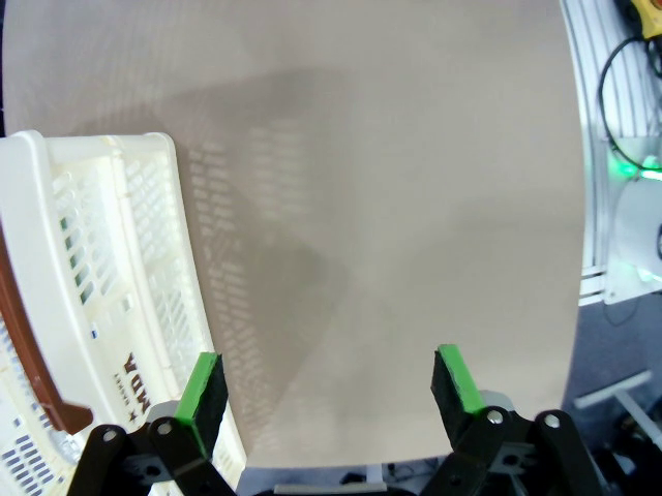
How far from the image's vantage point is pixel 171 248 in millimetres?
296

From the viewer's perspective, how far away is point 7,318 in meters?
0.124

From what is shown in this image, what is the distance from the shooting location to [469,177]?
29.4 centimetres

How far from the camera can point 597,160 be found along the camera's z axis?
0.397 metres

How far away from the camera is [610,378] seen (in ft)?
4.439

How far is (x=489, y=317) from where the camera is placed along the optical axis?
0.328 metres

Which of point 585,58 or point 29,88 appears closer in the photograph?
point 29,88

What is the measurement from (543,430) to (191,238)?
1.015ft

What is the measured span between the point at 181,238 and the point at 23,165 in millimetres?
183

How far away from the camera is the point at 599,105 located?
37.8 cm

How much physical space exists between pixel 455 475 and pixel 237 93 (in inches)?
11.85

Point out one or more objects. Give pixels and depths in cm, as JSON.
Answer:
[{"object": "basket wall", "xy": [114, 269], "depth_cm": 21.6}]

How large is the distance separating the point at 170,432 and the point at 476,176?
0.287m

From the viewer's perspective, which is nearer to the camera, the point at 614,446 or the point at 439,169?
the point at 439,169

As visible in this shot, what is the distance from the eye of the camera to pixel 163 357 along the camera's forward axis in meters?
0.257

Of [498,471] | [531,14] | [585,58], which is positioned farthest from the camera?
[585,58]

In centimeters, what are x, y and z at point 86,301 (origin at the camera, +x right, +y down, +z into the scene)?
(-13.7, 2.6, 18.0)

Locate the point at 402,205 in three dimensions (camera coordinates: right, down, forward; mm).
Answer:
(60, -41, 304)
